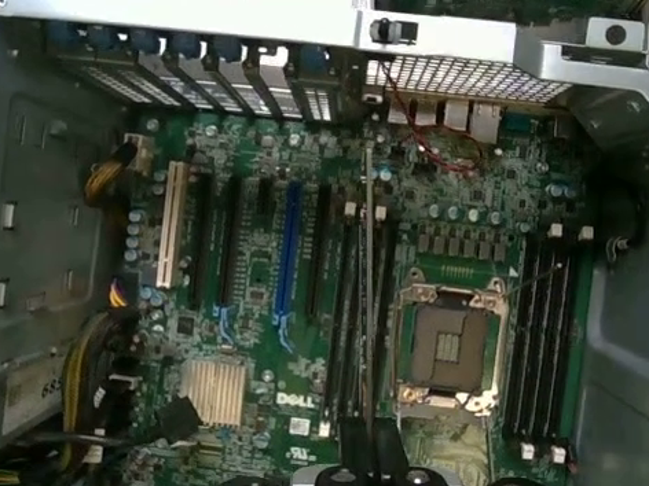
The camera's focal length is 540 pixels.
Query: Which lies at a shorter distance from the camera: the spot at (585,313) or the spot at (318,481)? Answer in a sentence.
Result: Comparing the spot at (585,313) with the spot at (318,481), the nearer to the camera is the spot at (318,481).
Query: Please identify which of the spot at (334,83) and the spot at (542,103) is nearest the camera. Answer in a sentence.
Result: Between the spot at (542,103) and the spot at (334,83), the nearer to the camera turns out to be the spot at (334,83).
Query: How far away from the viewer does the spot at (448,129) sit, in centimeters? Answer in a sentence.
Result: The camera depth at the spot at (448,129) is 35 cm.
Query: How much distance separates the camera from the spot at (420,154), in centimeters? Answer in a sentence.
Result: From where the picture was taken, the spot at (420,154) is about 37 cm away.
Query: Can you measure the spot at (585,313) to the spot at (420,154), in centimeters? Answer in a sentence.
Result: Taking depth into account, the spot at (585,313) and the spot at (420,154) are 16 cm apart.
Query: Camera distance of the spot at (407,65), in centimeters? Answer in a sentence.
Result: The range from the camera to the spot at (407,65) is 29 cm.
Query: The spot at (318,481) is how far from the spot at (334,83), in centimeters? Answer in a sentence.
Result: The distance separating the spot at (334,83) and the spot at (318,481) is roughly 20 cm.
